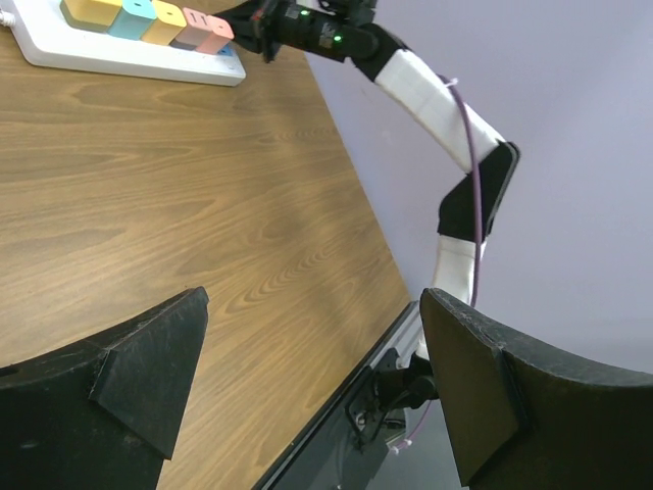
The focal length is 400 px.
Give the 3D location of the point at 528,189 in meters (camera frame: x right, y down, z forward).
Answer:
(0.384, -0.119, 0.767)

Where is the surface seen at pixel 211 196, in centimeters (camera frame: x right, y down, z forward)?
(-15.4, -7.1, 52.3)

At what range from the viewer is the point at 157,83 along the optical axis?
0.51 meters

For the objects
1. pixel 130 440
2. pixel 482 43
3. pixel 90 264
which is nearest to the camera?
pixel 130 440

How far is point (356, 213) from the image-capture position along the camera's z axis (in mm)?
825

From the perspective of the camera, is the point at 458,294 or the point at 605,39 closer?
the point at 458,294

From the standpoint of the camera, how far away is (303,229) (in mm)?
664

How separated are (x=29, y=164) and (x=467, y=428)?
41.9 cm

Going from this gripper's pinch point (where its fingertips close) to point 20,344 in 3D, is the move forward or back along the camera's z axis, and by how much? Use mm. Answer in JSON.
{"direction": "forward", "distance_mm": 165}

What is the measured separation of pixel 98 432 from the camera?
0.08 m

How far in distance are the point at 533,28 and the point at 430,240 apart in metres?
0.44

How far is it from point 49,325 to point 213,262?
0.626ft

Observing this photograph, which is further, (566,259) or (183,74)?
(566,259)

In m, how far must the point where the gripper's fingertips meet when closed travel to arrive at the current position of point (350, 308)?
0.56

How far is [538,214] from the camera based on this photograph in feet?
2.54

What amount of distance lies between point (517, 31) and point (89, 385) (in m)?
0.85

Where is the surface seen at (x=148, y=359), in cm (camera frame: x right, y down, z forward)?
(-4.6, 2.8, 10.2)

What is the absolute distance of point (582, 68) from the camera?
679 millimetres

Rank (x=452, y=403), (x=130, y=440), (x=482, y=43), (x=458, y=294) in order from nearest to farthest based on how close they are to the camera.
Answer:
(x=130, y=440) < (x=452, y=403) < (x=458, y=294) < (x=482, y=43)

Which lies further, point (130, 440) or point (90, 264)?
point (90, 264)

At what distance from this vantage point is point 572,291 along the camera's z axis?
783mm

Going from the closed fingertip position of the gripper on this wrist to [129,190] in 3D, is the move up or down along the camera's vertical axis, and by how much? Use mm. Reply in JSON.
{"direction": "up", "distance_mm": 82}

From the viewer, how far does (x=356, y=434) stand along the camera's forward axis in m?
0.60

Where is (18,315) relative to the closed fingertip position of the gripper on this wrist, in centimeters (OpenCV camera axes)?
(-24.4, 3.6, 16.9)

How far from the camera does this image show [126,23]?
42.9cm

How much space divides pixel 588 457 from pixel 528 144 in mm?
799

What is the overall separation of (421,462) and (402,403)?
0.20 metres
